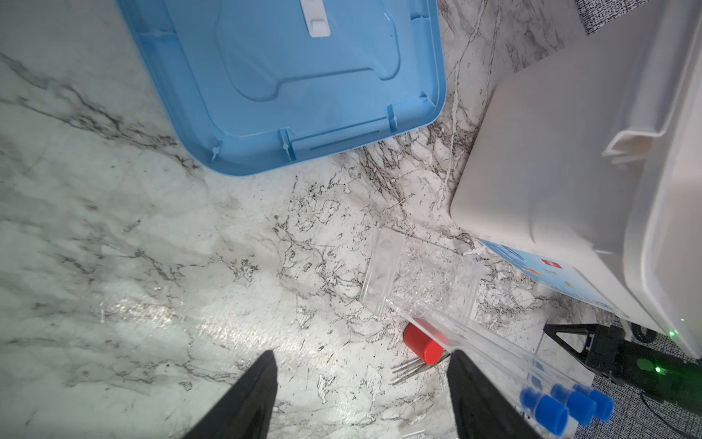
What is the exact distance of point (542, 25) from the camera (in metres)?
0.344

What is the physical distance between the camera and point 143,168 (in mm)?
163

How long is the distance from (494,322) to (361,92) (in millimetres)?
361

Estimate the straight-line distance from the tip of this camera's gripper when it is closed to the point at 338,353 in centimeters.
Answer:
17.5

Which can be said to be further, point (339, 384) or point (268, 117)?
point (339, 384)

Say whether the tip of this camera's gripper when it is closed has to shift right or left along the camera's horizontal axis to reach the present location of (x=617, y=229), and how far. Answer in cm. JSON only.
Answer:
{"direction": "right", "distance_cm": 15.9}

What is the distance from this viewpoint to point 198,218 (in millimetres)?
181

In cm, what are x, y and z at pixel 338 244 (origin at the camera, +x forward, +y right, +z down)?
(23.7, -2.1, 1.8)

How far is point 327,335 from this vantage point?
24.3 centimetres

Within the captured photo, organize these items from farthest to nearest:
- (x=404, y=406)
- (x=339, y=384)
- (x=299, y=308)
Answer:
(x=404, y=406) > (x=339, y=384) > (x=299, y=308)

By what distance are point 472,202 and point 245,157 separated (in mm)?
227

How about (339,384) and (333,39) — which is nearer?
(333,39)

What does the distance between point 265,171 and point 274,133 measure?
0.103ft

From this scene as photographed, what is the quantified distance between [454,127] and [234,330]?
299 millimetres

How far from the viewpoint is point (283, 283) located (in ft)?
0.710

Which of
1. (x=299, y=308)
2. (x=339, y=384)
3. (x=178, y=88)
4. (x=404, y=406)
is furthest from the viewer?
(x=404, y=406)

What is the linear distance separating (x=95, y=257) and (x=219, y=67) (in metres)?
0.142

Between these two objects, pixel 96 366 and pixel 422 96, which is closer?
pixel 96 366

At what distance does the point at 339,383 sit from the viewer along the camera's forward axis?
0.842ft

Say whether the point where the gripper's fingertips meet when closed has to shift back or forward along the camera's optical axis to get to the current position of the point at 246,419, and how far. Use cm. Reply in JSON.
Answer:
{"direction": "back", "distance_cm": 2.2}

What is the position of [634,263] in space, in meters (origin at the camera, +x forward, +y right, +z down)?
(0.139, 0.156, 0.020)

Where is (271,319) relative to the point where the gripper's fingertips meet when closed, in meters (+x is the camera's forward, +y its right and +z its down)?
(0.121, -0.077, 0.027)

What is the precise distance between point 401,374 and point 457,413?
0.241 metres

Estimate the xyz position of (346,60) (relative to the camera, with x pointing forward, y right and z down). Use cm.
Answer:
(21.2, -1.2, -13.4)

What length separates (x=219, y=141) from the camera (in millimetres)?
178

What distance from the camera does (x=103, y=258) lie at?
159 millimetres

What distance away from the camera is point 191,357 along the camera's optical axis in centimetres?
18.9
